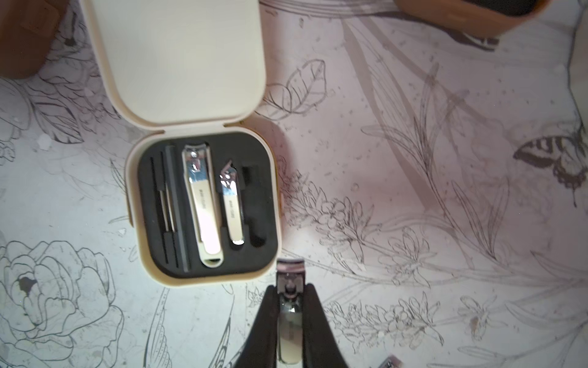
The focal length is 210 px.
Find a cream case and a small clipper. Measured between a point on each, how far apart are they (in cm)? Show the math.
Cream case: at (178, 52), depth ≈ 14.3 cm
Small clipper: at (229, 183), depth ≈ 15.0 cm
Offset in the image plane ≈ 9.0 cm
Depth offset = 15.0 - 14.3 = 0.7 cm
Total distance = √(offset in the image plane² + depth offset²) = √(9.0² + 0.7²) = 9.0 cm
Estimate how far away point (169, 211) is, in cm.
15.4
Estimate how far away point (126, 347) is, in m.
0.177
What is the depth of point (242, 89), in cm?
14.2
